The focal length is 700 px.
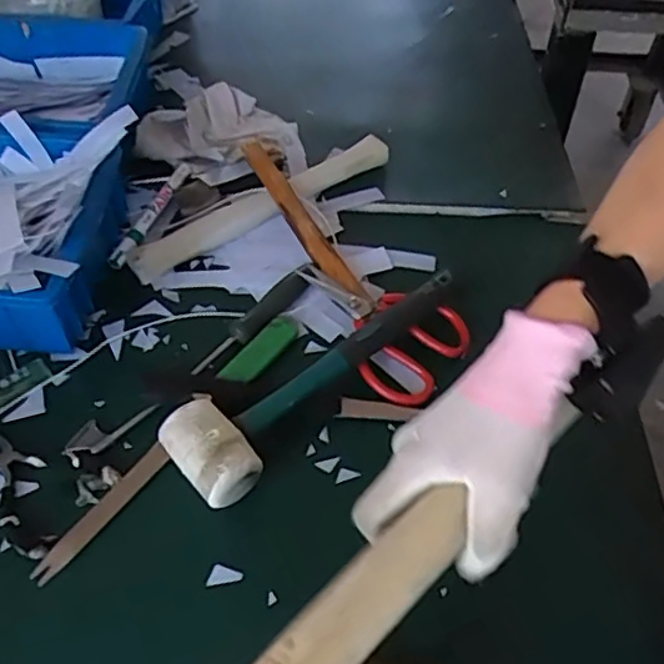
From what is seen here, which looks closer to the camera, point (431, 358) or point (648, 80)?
point (431, 358)

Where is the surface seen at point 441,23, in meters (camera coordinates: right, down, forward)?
(0.157, -0.444, 1.011)

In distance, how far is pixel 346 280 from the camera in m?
0.62

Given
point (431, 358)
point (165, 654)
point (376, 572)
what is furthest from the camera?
point (431, 358)

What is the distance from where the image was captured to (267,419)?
52.3cm

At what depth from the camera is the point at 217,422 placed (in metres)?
0.50

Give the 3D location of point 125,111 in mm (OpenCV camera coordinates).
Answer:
(-186, -198, 633)

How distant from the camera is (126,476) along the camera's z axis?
0.51 m

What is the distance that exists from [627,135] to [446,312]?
179.5 cm

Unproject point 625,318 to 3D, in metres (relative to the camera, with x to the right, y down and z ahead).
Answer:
(0.159, -0.007, 0.381)

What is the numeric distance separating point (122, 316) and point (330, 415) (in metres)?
0.21

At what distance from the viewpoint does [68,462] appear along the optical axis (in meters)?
0.52

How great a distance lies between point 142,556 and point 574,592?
1.055 feet

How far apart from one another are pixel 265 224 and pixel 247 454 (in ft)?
0.91

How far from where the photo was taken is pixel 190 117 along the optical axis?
0.76 meters

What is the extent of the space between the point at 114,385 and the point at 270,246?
19.8 cm

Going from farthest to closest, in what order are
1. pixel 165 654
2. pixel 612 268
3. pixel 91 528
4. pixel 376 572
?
pixel 91 528 → pixel 165 654 → pixel 612 268 → pixel 376 572

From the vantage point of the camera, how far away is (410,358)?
57.7cm

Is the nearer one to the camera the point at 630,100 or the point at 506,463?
the point at 506,463

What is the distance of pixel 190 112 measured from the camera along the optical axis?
0.76 metres

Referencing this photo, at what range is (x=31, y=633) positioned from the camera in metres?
0.45

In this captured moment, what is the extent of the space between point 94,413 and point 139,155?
0.30 meters

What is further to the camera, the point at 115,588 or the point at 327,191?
the point at 327,191
